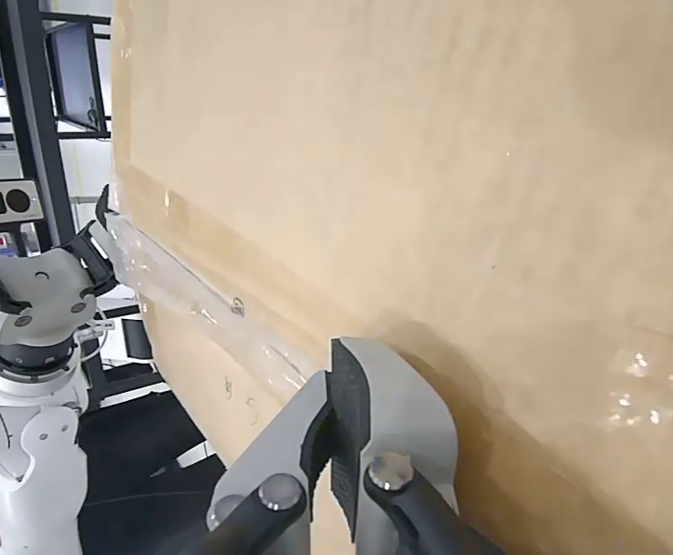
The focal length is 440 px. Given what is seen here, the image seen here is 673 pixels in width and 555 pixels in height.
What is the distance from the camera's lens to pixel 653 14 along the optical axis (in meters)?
0.065

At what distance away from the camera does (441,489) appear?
7.9cm

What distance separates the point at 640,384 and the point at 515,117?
48mm

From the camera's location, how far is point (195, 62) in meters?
0.175

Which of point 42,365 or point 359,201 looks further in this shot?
point 42,365

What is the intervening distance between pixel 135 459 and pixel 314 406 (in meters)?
0.881

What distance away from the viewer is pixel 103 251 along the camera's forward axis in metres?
0.329

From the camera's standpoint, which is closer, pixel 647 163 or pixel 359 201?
pixel 647 163

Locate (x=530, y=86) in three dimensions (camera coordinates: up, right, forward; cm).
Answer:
(3.1, 3.2, 7.6)

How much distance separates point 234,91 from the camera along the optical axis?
0.502ft

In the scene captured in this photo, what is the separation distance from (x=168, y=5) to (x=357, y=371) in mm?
178

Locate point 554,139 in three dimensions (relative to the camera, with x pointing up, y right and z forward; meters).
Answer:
(0.022, 0.035, 0.072)

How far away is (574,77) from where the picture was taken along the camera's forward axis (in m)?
0.075

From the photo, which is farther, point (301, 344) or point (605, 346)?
point (301, 344)

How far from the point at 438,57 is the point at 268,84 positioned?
6.3 centimetres

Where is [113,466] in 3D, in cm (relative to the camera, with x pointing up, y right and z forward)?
(-35.9, -42.5, 79.4)

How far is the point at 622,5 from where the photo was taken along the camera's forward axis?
68 mm

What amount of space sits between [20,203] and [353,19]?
36.0cm

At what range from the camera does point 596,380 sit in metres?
0.068

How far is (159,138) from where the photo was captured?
0.708 ft

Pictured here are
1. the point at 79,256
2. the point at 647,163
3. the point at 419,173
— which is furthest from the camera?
the point at 79,256

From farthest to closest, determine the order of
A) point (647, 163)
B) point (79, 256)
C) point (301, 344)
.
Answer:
point (79, 256) > point (301, 344) > point (647, 163)

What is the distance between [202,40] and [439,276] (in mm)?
133
